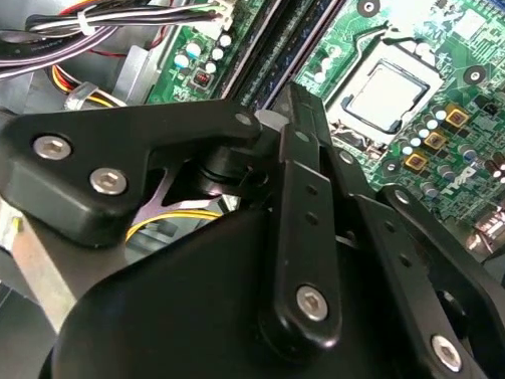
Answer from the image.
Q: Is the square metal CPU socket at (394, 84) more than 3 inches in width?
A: Nope.
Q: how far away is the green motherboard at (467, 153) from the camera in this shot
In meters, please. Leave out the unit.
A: 0.244
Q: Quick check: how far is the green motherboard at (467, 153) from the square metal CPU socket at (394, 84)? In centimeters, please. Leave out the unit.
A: 6.8
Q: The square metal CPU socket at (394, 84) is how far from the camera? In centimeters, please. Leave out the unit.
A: 22.5
